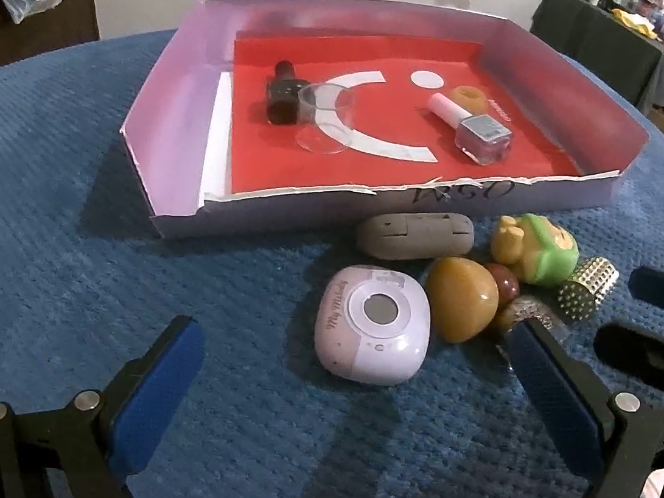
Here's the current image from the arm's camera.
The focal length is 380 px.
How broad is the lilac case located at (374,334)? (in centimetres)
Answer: About 4.5 centimetres
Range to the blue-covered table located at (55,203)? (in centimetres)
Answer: About 18.4 centimetres
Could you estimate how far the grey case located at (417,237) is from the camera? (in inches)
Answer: About 6.0 inches
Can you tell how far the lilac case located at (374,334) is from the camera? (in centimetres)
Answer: About 13.4 centimetres
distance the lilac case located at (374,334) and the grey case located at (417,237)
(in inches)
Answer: About 1.7 inches
